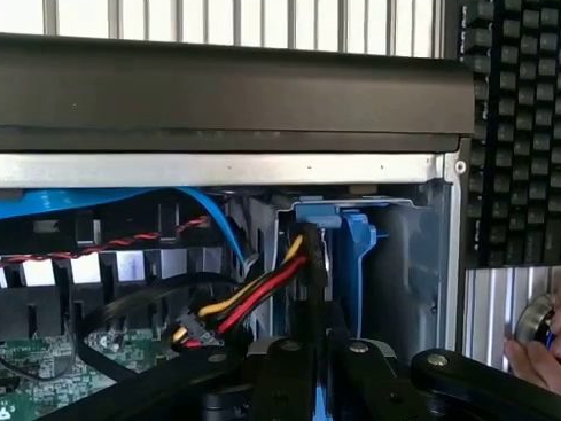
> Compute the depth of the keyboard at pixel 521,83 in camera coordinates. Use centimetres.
34.0 cm
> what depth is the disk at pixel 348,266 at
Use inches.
8.6 in
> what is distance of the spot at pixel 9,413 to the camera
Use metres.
0.291 m
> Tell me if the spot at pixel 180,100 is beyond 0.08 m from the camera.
yes
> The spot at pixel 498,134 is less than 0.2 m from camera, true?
no
